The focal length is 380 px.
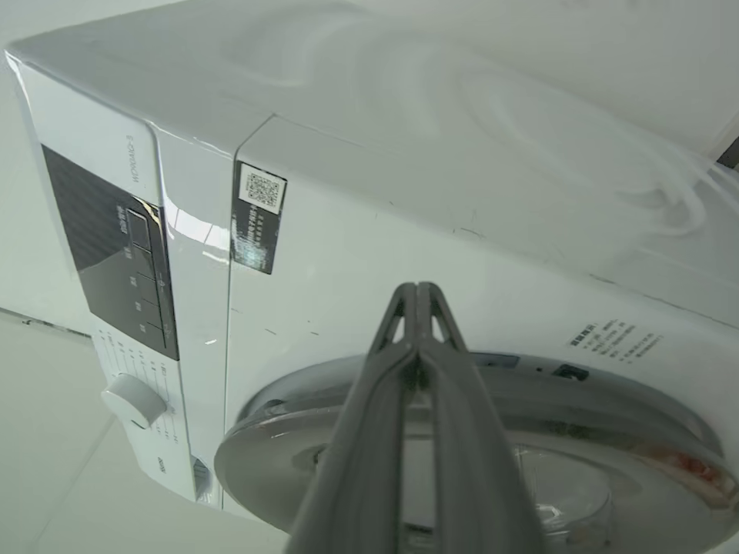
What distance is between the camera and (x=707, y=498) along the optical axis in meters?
0.26

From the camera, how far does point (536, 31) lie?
23.69 inches

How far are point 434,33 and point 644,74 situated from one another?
37.7 cm

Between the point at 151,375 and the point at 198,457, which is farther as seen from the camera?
the point at 198,457

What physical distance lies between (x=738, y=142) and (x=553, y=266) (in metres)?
0.77

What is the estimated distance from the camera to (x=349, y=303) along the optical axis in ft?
0.79

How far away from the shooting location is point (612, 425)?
0.22 m

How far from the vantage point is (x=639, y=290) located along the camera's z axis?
208 mm

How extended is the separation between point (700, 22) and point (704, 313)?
25.25 inches

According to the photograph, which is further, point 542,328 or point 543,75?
point 543,75

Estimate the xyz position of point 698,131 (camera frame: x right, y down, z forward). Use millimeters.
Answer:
(620, -277, 638)

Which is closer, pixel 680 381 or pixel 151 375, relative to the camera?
pixel 680 381

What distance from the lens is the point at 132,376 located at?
35.8 cm

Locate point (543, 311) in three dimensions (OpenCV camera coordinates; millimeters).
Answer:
(101, 20, 214)

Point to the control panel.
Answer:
(117, 253)

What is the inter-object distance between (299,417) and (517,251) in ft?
0.62

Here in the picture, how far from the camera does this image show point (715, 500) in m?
0.25

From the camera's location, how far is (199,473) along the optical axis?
0.46 m
